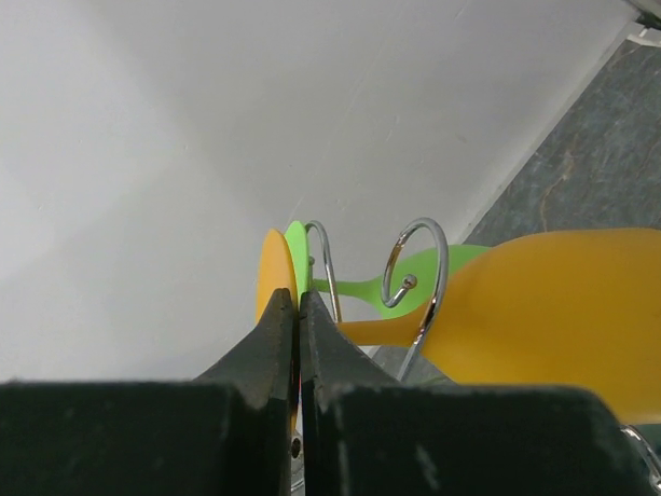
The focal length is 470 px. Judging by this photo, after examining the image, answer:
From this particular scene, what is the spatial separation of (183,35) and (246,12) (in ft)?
0.220

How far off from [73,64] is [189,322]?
1.313 ft

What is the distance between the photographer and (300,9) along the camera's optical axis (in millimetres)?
466

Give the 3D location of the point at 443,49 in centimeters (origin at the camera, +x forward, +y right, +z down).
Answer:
(51.9, 12.4, -22.0)

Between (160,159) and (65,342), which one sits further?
(65,342)

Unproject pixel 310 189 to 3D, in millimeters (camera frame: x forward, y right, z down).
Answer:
(602, -28, -76)

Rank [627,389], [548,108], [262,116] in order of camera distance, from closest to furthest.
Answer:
[627,389] → [262,116] → [548,108]

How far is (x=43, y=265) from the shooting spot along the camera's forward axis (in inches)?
23.53

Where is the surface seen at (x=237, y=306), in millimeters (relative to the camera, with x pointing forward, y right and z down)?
(709, -143, 90)

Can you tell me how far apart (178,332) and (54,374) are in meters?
0.221

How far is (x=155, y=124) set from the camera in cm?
51.0

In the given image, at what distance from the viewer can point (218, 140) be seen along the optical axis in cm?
53.6

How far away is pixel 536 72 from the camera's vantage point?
1.825ft

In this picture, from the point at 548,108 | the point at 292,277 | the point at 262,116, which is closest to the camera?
the point at 292,277

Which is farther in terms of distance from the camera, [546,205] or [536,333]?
[546,205]

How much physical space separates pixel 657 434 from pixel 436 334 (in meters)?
0.322

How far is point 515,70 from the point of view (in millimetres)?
551

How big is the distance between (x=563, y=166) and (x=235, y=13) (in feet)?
1.310

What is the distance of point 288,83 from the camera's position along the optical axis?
20.10 inches

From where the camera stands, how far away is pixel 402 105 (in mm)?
552

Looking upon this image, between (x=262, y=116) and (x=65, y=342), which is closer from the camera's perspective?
(x=262, y=116)

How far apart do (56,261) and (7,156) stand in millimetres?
155

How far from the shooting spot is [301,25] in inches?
18.74
